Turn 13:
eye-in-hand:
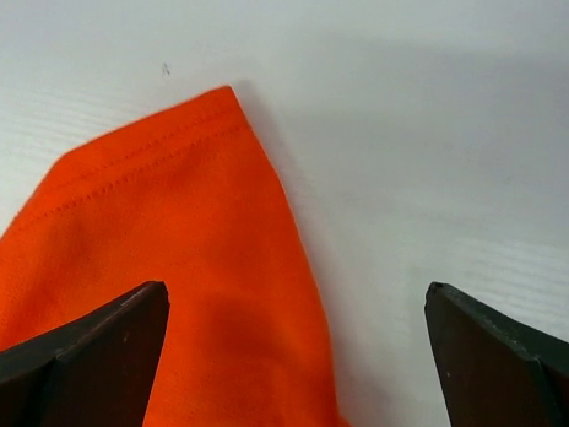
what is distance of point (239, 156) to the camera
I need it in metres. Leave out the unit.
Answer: 0.175
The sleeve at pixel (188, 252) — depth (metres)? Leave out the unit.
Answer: 0.176
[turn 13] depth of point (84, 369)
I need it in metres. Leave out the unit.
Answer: 0.093
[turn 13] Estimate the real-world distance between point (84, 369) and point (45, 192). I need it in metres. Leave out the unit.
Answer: 0.094
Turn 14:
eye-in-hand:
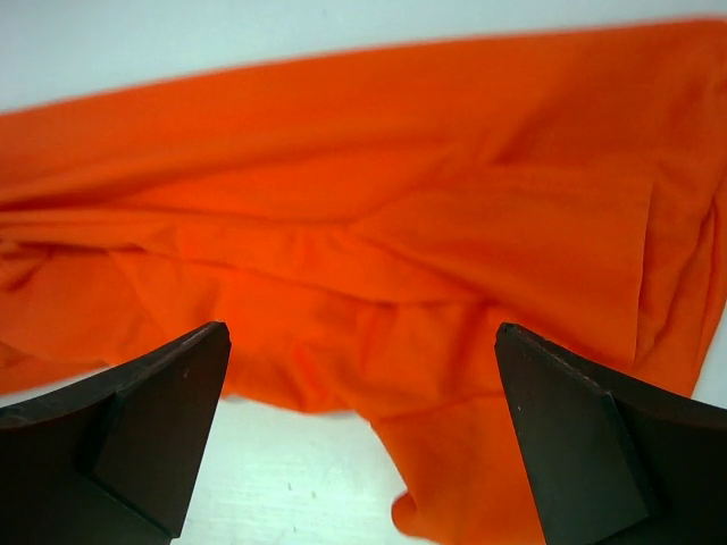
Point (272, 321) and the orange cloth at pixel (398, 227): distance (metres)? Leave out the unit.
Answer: 0.106
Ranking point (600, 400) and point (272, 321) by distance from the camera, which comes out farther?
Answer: point (272, 321)
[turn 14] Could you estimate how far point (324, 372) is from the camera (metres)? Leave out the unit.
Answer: 0.274
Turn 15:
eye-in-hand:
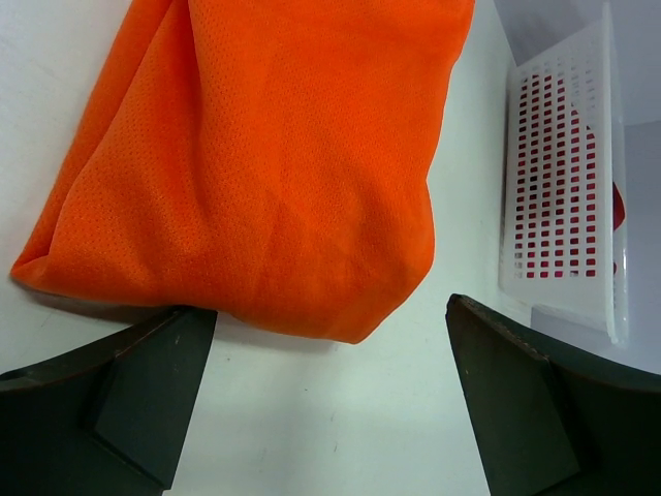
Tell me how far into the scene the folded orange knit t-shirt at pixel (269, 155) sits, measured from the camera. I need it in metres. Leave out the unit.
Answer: 0.121
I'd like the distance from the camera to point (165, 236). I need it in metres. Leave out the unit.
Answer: 0.102
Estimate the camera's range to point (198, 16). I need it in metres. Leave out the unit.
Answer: 0.109
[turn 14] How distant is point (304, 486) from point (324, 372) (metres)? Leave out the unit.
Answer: 0.083
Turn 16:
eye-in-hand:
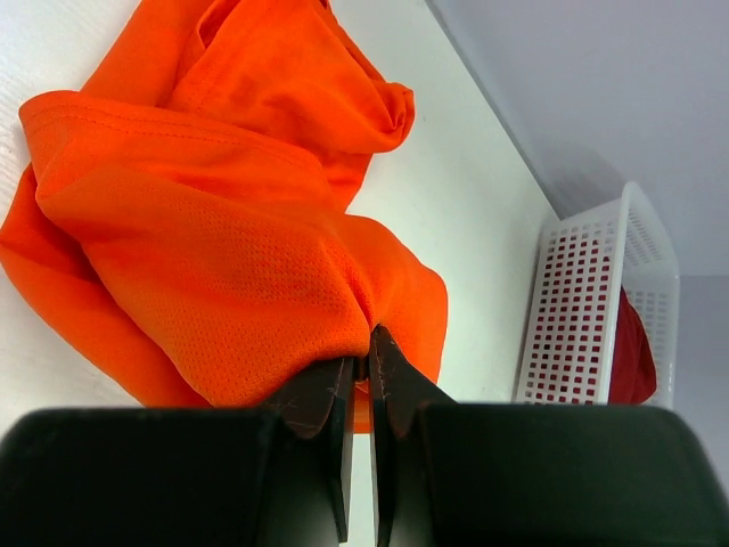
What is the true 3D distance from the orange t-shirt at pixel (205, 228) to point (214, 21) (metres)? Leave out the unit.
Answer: 0.167
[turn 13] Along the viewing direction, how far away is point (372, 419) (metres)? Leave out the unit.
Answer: 0.170
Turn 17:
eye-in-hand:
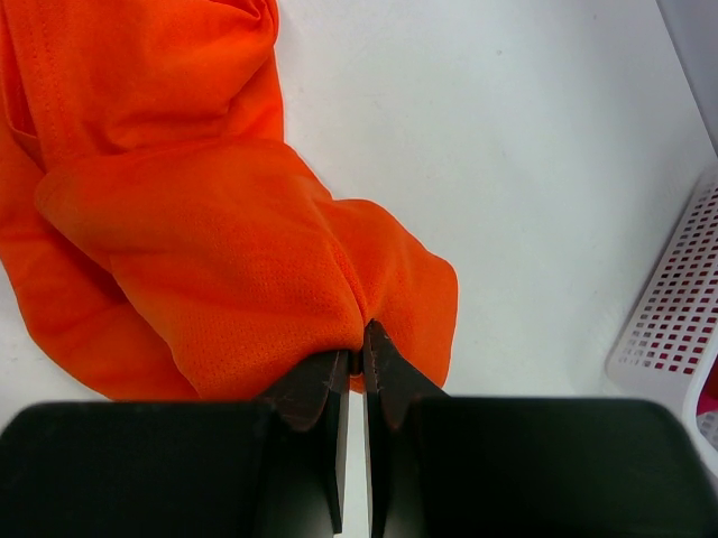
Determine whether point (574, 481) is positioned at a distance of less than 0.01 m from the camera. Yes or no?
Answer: No.
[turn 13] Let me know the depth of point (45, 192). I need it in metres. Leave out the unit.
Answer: 0.167
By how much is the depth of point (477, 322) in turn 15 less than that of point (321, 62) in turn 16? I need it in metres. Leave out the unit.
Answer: 0.169
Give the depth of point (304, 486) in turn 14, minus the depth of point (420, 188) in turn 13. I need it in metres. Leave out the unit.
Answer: 0.119
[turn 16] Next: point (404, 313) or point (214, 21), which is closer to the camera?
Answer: point (404, 313)
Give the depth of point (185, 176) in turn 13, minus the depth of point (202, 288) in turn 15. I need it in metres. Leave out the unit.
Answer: 0.062
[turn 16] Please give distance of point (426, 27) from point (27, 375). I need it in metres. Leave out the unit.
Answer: 0.385
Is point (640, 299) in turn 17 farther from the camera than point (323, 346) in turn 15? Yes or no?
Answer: Yes.
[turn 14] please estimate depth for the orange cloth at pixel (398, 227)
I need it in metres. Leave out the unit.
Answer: 0.264
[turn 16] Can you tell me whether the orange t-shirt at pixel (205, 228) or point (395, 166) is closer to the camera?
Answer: orange t-shirt at pixel (205, 228)
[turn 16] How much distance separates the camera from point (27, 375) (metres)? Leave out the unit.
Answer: 0.191
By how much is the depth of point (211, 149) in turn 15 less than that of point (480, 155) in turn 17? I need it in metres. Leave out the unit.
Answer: 0.261
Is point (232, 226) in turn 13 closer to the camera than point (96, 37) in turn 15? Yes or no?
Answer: No.
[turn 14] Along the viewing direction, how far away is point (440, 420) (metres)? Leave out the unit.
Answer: 0.245
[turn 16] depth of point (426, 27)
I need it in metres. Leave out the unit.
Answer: 0.393
